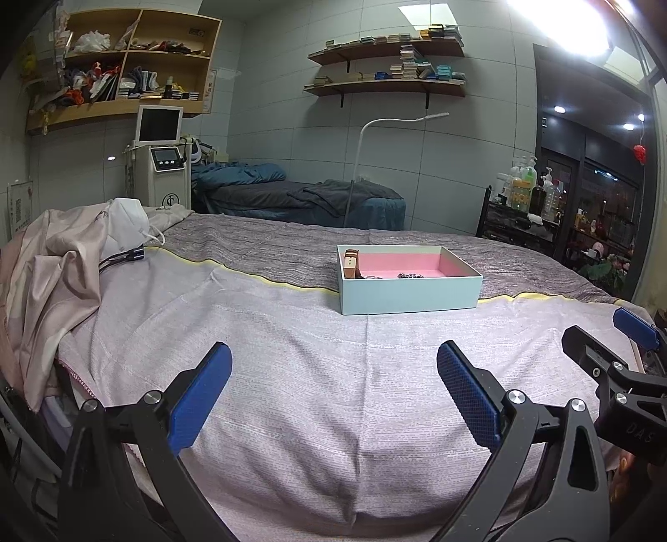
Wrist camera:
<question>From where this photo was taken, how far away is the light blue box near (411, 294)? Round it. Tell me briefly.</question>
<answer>The light blue box near (411, 294) sits about 12 in away.</answer>
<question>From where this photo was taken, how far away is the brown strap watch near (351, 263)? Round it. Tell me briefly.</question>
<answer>The brown strap watch near (351, 263) sits about 14 in away.</answer>
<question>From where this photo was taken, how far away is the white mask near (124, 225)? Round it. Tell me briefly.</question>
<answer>The white mask near (124, 225) sits about 14 in away.</answer>
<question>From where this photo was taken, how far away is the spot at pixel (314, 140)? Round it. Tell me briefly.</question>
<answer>The spot at pixel (314, 140) sits about 76 in away.</answer>
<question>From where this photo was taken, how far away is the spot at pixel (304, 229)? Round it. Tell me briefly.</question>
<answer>The spot at pixel (304, 229) sits about 27 in away.</answer>
